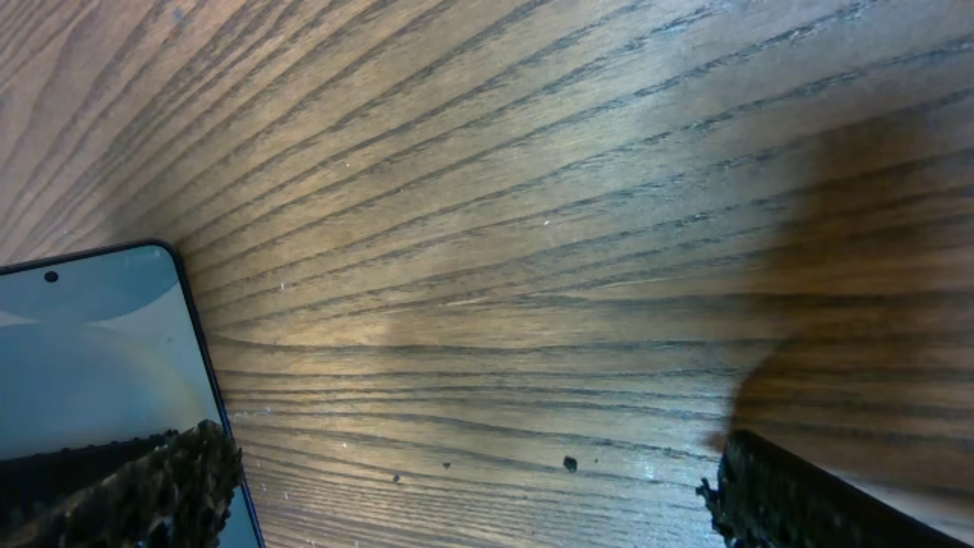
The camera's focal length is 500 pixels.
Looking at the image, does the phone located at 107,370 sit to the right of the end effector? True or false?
false
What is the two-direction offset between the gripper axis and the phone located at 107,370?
left 12.7 centimetres, then down 2.7 centimetres
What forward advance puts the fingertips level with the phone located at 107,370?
approximately 6.3 centimetres
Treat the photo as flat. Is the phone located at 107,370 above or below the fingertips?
above
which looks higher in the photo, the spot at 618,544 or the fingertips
the fingertips
